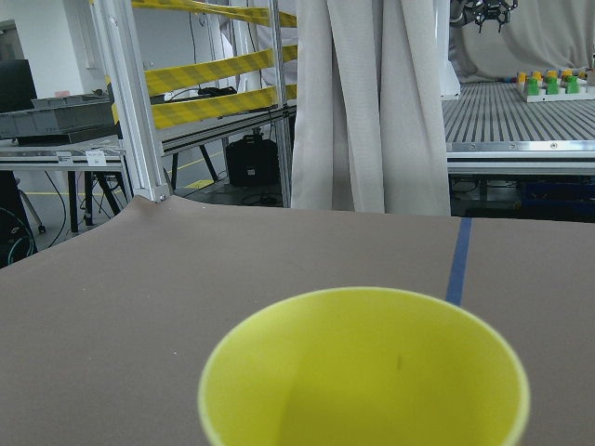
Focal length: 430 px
Question: Hey, which is nearer the camera, the spot at 221,411 or the spot at 391,318?
Answer: The spot at 221,411.

Question: Tell me: the spot at 12,128 or the spot at 431,187, which is nearer the camera?
Answer: The spot at 431,187.

Question: Estimate the real-world distance between the spot at 221,411 and the spot at 549,284.
Answer: 11.0 inches.

